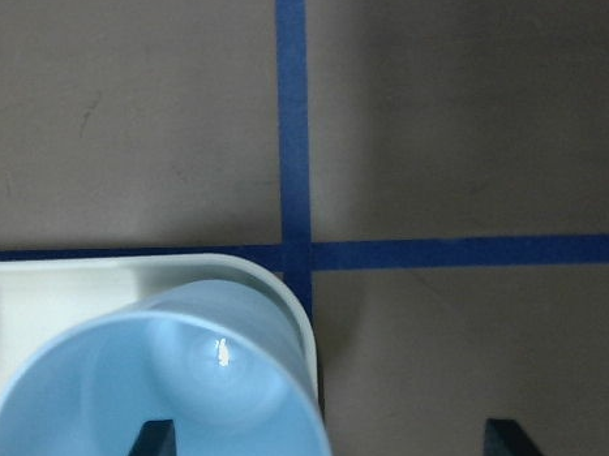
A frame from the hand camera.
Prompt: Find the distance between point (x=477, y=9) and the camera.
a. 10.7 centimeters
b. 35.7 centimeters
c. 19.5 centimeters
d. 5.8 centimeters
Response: c

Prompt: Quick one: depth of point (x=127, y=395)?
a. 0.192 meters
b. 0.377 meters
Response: a

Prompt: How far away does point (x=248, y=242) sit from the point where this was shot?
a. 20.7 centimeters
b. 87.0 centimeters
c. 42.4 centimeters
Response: a

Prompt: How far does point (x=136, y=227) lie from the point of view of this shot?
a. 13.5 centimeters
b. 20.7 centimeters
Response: b

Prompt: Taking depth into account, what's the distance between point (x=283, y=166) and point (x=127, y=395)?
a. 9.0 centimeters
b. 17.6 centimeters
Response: a

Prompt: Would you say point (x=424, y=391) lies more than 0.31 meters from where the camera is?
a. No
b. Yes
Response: a

